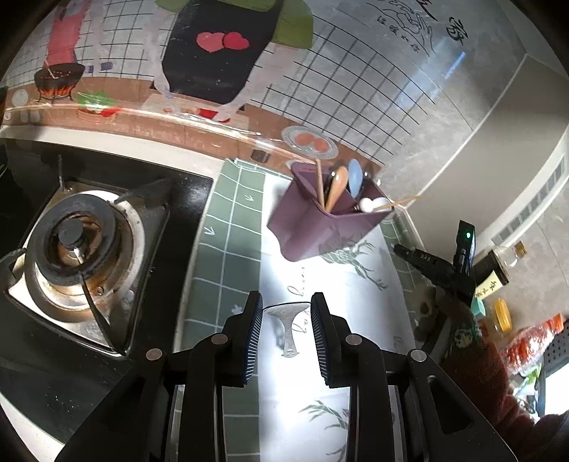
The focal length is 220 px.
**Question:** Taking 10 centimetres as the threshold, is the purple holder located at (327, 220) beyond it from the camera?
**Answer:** yes

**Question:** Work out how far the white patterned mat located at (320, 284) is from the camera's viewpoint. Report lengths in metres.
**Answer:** 0.309 metres

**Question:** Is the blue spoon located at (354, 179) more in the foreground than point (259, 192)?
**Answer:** yes

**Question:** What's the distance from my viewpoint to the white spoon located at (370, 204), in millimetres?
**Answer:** 280 millimetres

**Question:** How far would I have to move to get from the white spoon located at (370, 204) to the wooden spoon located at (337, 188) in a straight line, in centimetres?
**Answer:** 5.2 centimetres

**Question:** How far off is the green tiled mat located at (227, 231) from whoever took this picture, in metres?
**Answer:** 0.287 metres

